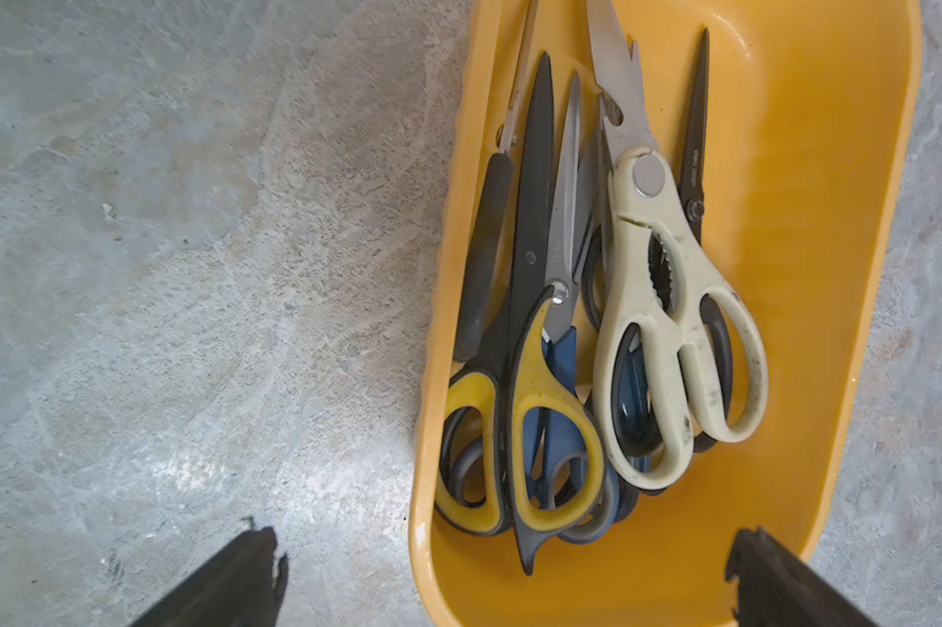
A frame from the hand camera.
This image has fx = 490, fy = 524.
State the lateral offset of the yellow storage box @ (x=886, y=41) with respect to the gripper tips. [metres]
Answer: 0.133 metres to the right
Forward gap along the gripper's axis between gripper tips and the yellow storage box @ (x=886, y=41), in metres?
Answer: about 0.125 metres
up or down, gripper frame, gripper line to the yellow storage box @ (x=886, y=41), how far
[metres]
Answer: 0.078 metres up
